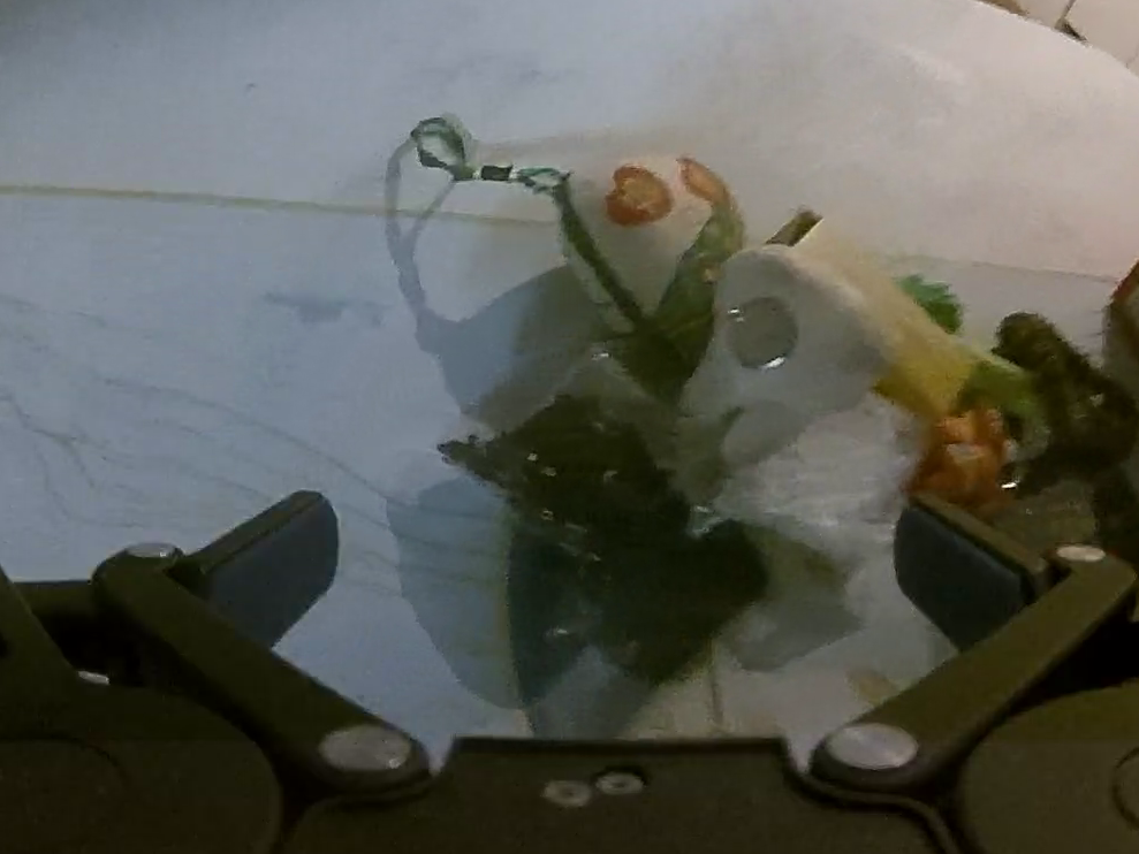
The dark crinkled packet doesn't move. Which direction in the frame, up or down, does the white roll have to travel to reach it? Down
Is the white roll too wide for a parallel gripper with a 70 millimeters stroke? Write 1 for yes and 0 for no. 0
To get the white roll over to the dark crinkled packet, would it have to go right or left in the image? Left
